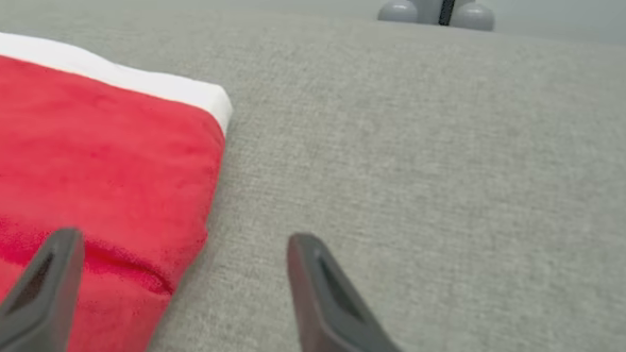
<question>Does the point at (218, 285) or the point at (230, 155) sit farther from the camera? Answer in a sentence.</question>
<answer>Between the point at (218, 285) and the point at (230, 155), the one lying at greater depth is the point at (230, 155).</answer>
<question>How far does the point at (218, 285) sit from the point at (423, 346)? Answer in a sentence.</question>
<answer>The distance from the point at (423, 346) to the point at (218, 285) is 5.9 cm.</answer>
<question>What's the distance to the point at (541, 300) from the camera position? Answer in a sentence.</question>
<answer>The point at (541, 300) has a depth from the camera of 15.9 cm.</answer>
<question>distance the point at (230, 155) and the point at (11, 329)
Answer in a sentence.</question>
<answer>The distance from the point at (230, 155) to the point at (11, 329) is 13.6 cm.</answer>
